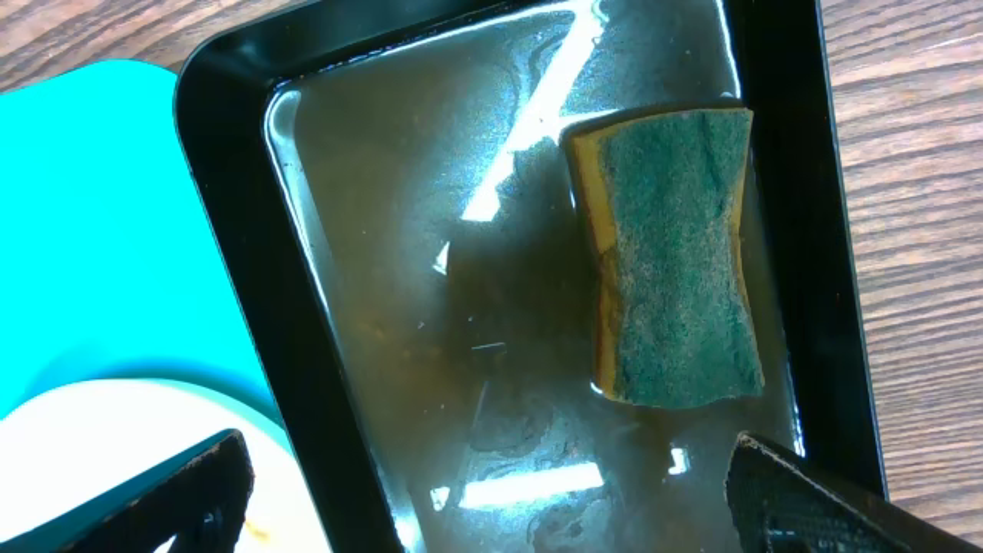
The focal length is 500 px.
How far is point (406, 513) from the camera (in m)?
0.22
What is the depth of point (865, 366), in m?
0.14
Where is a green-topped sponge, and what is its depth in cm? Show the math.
Position in the image: (661, 163)
Opposite edges: (657, 116), (690, 406)
Size in pixels = √((690 − 657)² + (406 − 116)²) = 292 px
True size ≈ 9.3 cm
Depth = focal length × true size ÷ size in pixels = 500 × 9.3 ÷ 292 = 15.9 cm
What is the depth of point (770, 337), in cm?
18.5
